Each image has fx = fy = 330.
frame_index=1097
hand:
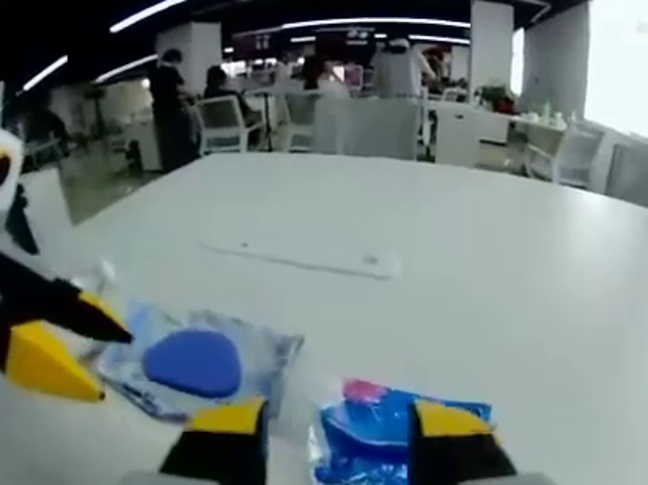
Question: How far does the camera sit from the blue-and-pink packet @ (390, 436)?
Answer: 20.3 centimetres

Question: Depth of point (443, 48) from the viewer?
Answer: 471.8 centimetres

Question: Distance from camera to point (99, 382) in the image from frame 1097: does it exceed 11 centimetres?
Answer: Yes

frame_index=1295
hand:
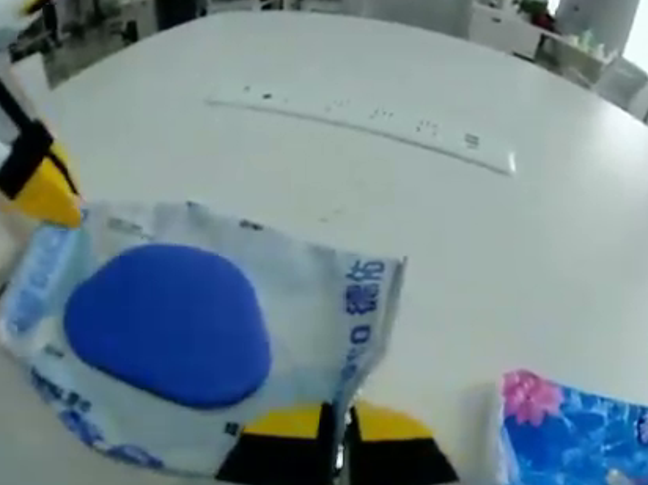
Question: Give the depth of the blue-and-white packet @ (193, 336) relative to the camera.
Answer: 12.5 centimetres

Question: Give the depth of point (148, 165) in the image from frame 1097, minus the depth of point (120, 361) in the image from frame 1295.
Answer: 386.2 centimetres

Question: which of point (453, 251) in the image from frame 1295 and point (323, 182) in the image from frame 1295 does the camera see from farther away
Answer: Point (323, 182) in the image from frame 1295

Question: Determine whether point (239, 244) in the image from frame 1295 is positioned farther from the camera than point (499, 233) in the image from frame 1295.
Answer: No

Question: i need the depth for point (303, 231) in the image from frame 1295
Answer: 18.4 centimetres

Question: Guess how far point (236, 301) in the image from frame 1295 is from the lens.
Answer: 13.8 centimetres

